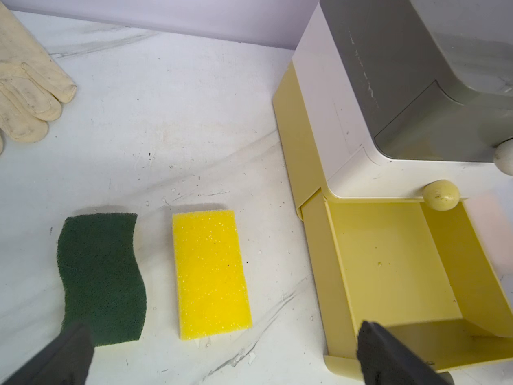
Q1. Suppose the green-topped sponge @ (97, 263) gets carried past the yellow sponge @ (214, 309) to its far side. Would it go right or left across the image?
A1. right

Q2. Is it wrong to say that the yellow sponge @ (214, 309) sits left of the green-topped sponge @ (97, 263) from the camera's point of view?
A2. yes

